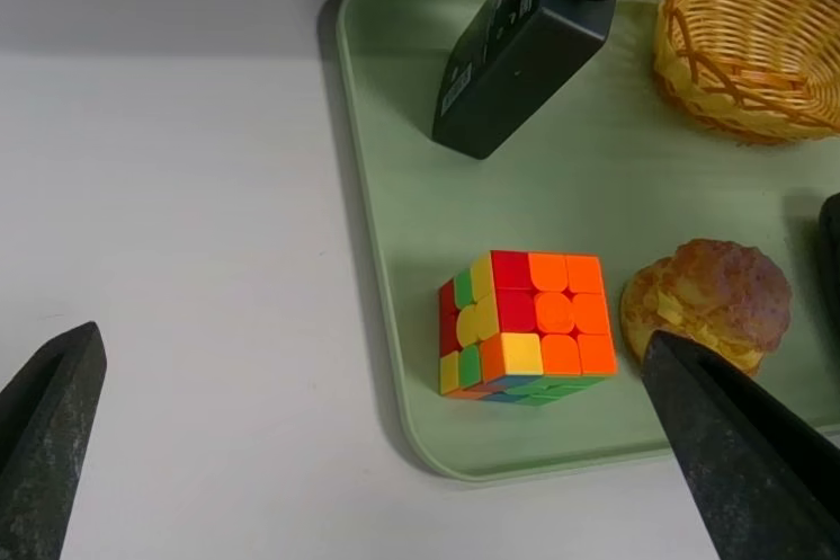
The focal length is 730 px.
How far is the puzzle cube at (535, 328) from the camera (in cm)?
32.3
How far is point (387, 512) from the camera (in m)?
0.327
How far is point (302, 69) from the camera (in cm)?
37.2
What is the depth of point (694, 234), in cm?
41.2
